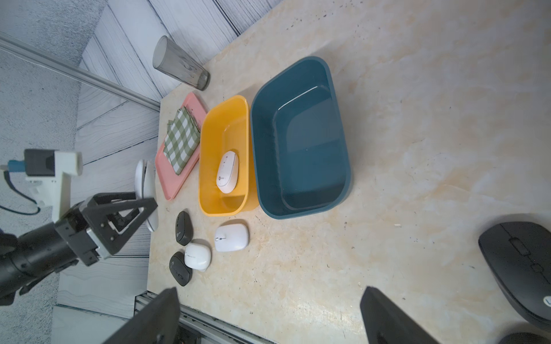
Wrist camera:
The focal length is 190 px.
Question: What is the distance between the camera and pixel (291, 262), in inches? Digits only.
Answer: 14.3

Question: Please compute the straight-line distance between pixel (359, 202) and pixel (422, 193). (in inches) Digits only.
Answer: 3.2

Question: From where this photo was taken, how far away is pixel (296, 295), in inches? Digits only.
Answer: 13.7

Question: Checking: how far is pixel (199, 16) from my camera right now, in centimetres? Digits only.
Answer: 51.1

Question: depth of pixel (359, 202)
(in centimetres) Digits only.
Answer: 30.4

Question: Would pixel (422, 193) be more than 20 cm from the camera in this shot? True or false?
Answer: True.

